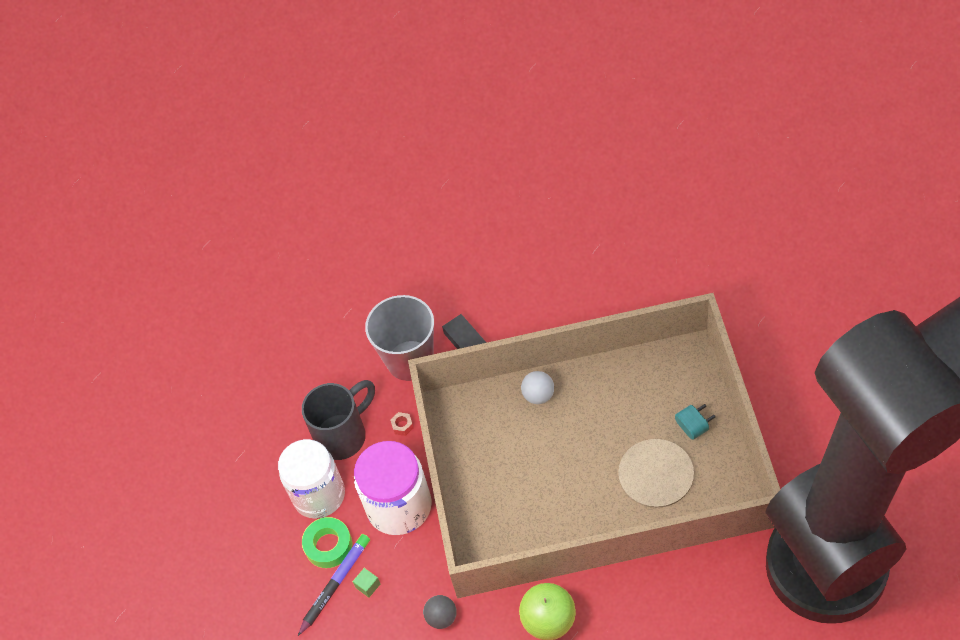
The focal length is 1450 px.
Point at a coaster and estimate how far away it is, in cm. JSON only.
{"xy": [656, 473], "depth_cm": 180.5}
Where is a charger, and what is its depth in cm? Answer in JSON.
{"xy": [693, 421], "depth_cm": 181.9}
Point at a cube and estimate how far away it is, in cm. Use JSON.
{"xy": [366, 582], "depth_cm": 175.2}
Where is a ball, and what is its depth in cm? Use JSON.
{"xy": [537, 387], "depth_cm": 184.7}
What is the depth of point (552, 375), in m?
1.901
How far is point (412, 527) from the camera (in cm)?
179.2
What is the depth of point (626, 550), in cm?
172.9
